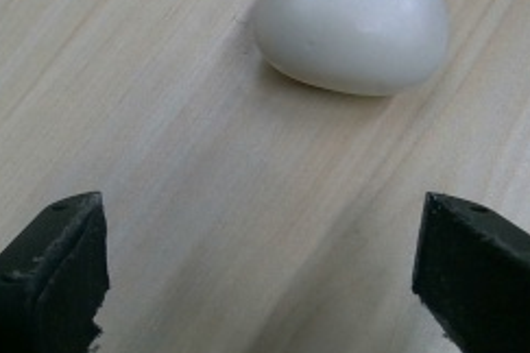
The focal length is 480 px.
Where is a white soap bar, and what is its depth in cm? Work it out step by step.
Pixel: (350, 16)
Opposite edges: (256, 14), (446, 14)
Size in the image = 446 - 256 = 190 px
Actual size: about 4.9 cm
Distance = focal length * actual size / size in the image = 480 * 4.9 / 190 = 12.4 cm
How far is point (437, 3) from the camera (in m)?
0.122
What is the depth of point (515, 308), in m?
0.070
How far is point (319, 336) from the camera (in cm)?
12.8
